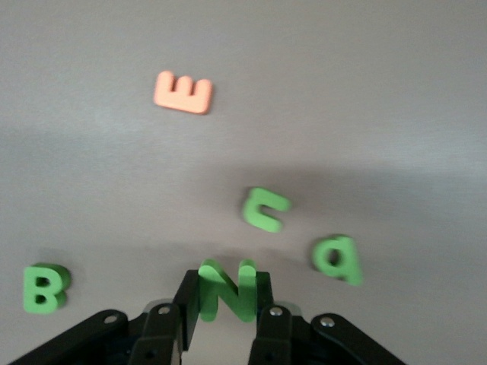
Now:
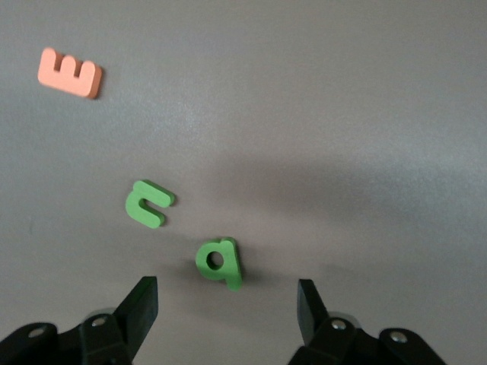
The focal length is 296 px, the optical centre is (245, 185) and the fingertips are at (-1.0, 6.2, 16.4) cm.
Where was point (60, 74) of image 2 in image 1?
[175, 95]
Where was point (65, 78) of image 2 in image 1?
[180, 98]
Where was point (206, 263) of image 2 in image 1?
[326, 261]
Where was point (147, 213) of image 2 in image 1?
[266, 218]
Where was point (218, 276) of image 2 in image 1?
[339, 272]
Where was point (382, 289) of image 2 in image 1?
out of view
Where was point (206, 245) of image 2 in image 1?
[328, 244]
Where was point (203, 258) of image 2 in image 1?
[324, 256]
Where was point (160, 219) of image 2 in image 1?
[279, 223]
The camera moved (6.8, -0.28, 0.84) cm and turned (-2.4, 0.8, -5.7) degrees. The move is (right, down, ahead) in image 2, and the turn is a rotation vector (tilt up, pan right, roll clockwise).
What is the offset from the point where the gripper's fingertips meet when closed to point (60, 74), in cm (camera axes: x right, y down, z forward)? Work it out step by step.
Same point in image 1: (175, 95)
Lens distortion: small
Corrected for the turn = (175, 95) rotated by (2.4, -0.8, 5.7) degrees = (180, 74)
Shift in x = 180 - 60 = 120 px
Pixels from centre = 180 - 245 = -65 px
Depth = (focal length * move right - pixels from centre * move ahead) / shift = (296 * 6.8 - (-65) * 0.84) / 120 = (2012.8 - (-54.6)) / 120 = 2067.4 / 120 = 17.2 cm
Right of the camera ≈ -10.9 cm
Down from the camera ≈ -6.5 cm
Offset = (right, down, depth) - fingertips = (-10.9, -6.5, 17.2) - (-1.0, 6.2, 16.4) = (-9.9, -12.7, 0.8) cm
Would the fingertips close on that exact spot? no
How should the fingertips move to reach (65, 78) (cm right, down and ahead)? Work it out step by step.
Same point in image 1: (180, 98)
Lens distortion: small
Corrected for the turn = (180, 98) rotated by (2.4, -0.8, 5.7) degrees = (184, 78)
Shift in x = 184 - 65 = 119 px
Pixels from centre = 184 - 245 = -61 px
Depth = (focal length * move right - pixels from centre * move ahead) / shift = (296 * 6.8 - (-61) * 0.84) / 119 = (2012.8 - (-51.24)) / 119 = 2064.04 / 119 = 17.3 cm
Right of the camera ≈ -10.7 cm
Down from the camera ≈ -6.3 cm
Offset = (right, down, depth) - fingertips = (-10.7, -6.3, 17.3) - (-1.0, 6.2, 16.4) = (-9.7, -12.5, 0.9) cm
Would the fingertips close on that exact spot? no
